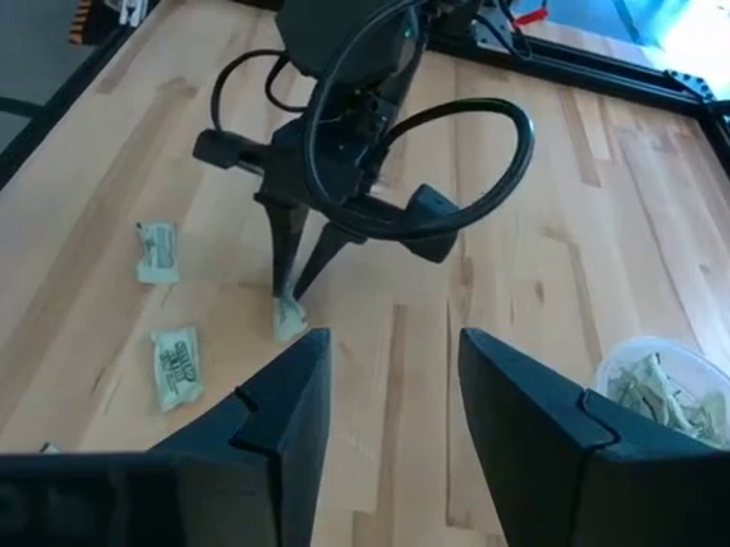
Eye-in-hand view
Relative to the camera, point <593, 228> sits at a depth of 497 mm.
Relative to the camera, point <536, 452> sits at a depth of 72 mm.
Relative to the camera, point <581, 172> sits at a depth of 553 mm.
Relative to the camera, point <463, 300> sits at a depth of 408 mm.
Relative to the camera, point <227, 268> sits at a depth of 378 mm.
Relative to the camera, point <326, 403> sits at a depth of 96 mm.
